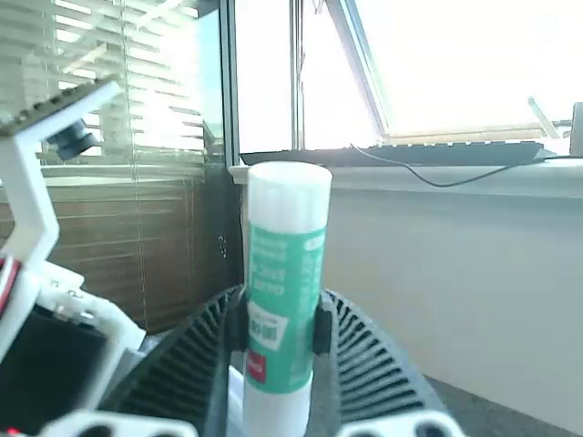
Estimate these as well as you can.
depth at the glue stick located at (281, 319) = 11.4 centimetres.
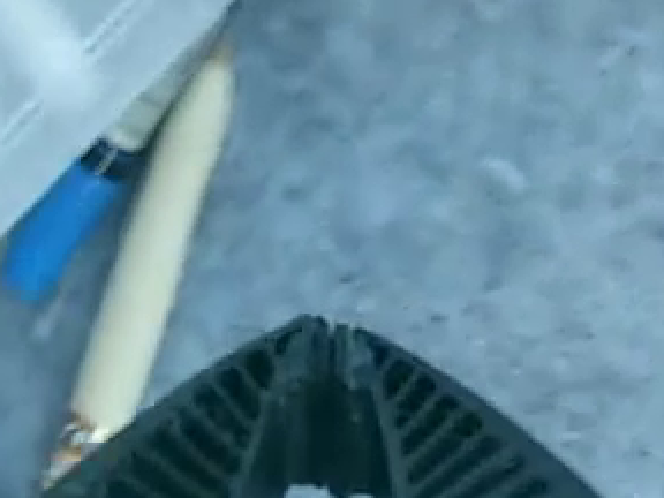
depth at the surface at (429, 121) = 18.3 centimetres.
